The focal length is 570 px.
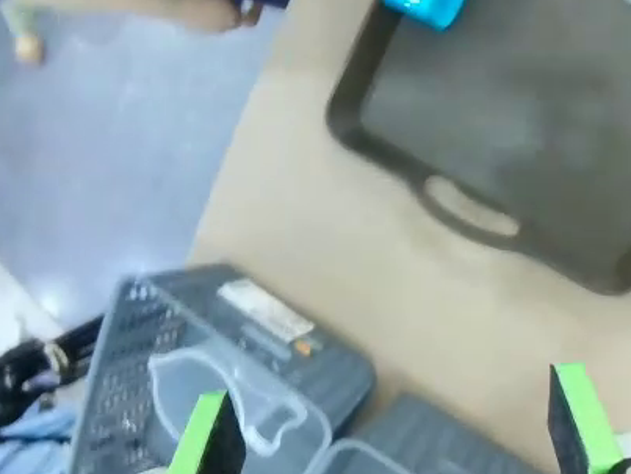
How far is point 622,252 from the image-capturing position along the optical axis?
15.66 inches

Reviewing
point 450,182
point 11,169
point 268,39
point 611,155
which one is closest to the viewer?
point 611,155

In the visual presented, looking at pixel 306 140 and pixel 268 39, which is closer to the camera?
pixel 306 140

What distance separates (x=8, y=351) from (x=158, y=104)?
1399 millimetres

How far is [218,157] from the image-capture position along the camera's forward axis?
64.98 inches

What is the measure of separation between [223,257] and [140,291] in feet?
0.354

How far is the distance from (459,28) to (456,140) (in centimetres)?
9.2

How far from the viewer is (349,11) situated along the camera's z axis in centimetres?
47.1

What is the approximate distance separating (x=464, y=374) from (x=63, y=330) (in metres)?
2.016

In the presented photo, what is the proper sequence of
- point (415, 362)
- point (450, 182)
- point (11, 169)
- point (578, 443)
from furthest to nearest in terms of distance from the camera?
point (11, 169) → point (415, 362) → point (450, 182) → point (578, 443)

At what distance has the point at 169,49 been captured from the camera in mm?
1682

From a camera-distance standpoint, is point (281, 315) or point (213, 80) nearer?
point (281, 315)

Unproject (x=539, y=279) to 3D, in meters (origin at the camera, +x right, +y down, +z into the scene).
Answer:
(0.181, 0.034, 0.435)

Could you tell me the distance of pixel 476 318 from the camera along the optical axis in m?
0.463

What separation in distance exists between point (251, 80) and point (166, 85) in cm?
31.6

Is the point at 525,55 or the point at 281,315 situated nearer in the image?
the point at 525,55

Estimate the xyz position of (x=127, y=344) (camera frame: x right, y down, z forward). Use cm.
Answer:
(-18.1, 10.4, 52.1)

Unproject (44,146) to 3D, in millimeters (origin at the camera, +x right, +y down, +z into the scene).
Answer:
(-1049, -348, 2012)

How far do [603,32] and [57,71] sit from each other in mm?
2017

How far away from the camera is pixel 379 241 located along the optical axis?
492 millimetres

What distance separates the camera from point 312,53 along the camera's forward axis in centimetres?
49.3

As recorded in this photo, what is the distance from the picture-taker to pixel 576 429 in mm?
105

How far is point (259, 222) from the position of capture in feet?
1.783
